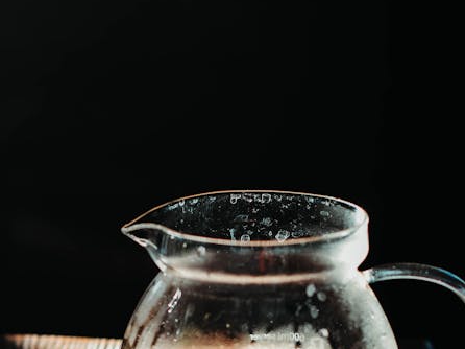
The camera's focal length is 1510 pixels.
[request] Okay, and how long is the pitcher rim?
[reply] ~10 cm
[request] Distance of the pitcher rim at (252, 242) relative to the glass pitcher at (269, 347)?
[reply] ~5 cm
